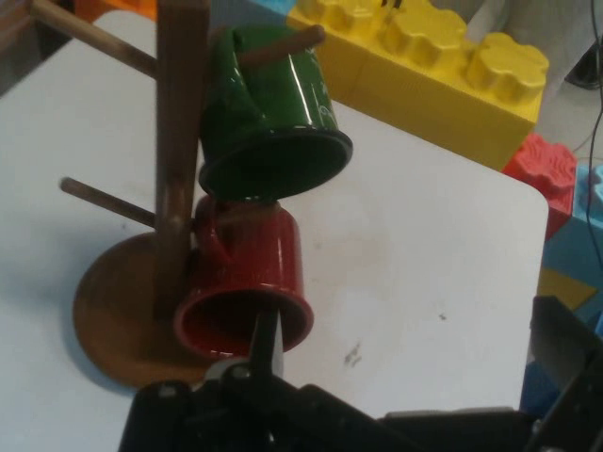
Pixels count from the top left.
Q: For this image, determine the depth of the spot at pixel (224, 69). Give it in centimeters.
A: 27.9 cm
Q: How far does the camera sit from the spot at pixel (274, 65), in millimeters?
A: 296 mm
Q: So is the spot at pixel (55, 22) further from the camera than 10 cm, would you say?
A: yes
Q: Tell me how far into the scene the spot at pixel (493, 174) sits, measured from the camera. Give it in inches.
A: 27.1 in
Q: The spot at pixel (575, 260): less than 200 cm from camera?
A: yes
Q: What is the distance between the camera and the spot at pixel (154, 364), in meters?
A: 0.447 m
